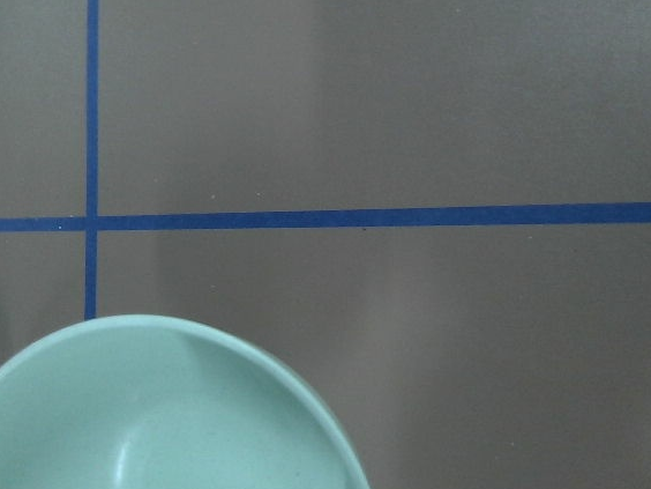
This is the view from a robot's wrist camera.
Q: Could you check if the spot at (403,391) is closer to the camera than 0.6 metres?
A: Yes.
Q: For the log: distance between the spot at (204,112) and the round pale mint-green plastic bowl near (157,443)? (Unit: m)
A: 0.223 metres.
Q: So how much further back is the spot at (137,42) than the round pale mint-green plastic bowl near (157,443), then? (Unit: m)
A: 0.179 metres.
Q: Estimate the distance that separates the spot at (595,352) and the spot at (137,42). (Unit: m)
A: 0.343 metres.
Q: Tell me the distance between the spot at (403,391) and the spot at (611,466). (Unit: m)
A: 0.109 metres.
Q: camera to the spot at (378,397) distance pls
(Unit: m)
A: 0.303 metres.
